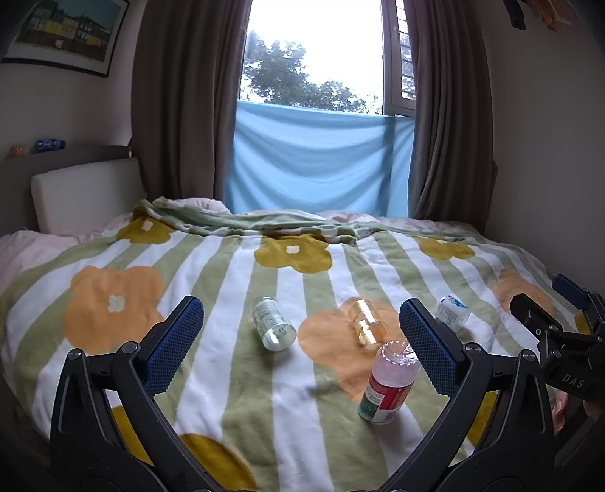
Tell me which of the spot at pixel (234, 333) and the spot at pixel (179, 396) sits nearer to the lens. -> the spot at pixel (179, 396)
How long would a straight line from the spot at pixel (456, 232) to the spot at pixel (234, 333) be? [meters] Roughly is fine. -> 1.11 m
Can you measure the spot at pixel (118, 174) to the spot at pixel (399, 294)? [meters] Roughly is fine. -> 1.18 m
